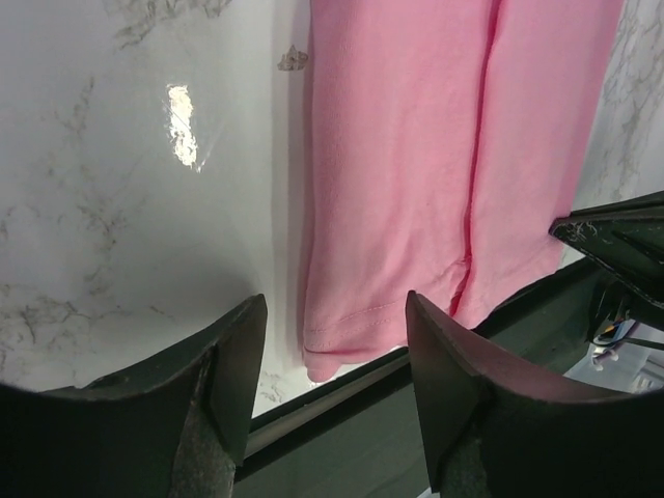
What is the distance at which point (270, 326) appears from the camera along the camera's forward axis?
0.159 metres

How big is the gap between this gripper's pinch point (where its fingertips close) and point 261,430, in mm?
75

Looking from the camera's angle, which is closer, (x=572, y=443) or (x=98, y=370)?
(x=572, y=443)

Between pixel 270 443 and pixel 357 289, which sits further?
pixel 270 443

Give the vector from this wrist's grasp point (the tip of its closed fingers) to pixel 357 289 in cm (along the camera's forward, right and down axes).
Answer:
(1.6, 1.0, -0.3)

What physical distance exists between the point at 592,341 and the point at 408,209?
0.378 m

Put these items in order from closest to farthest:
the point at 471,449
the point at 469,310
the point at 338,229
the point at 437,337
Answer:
the point at 471,449 → the point at 437,337 → the point at 338,229 → the point at 469,310

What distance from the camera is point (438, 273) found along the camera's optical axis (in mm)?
205

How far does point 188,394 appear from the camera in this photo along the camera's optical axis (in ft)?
0.236

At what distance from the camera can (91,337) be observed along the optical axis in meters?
0.118

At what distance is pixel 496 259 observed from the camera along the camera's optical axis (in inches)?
9.20

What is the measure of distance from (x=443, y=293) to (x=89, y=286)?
157 mm

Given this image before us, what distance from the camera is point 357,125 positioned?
5.61 inches

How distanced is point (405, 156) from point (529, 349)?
246 mm

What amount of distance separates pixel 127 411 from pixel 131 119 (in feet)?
0.263

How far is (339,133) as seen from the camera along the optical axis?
0.455ft

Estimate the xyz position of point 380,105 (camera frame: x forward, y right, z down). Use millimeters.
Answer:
(149, 16, -53)

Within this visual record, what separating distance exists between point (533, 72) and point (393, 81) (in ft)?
0.331

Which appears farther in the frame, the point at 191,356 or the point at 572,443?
the point at 191,356

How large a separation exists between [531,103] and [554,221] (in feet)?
0.312

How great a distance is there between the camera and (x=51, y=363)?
0.113 metres

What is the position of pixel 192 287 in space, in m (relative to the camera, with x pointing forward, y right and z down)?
(0.132, -0.047, 0.012)

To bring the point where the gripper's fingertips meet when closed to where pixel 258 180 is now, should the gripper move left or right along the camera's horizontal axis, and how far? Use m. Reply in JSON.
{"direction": "left", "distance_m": 0.024}

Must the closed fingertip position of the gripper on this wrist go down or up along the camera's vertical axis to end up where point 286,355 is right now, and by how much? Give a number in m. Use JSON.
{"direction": "down", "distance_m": 0.025}

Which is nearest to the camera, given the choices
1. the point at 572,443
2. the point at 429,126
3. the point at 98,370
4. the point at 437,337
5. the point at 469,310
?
the point at 572,443

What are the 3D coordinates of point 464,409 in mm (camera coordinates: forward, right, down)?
(75, 23, 30)

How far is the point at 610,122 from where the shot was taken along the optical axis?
0.290 metres
